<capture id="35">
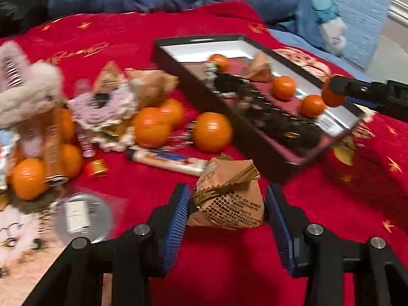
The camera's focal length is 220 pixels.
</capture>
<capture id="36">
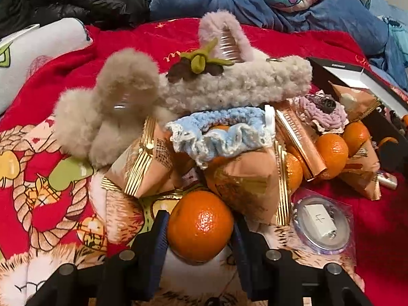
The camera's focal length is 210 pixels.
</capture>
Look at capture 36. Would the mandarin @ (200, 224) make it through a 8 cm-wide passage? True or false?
True.
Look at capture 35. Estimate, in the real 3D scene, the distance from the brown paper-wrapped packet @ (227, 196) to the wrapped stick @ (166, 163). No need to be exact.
10 cm.
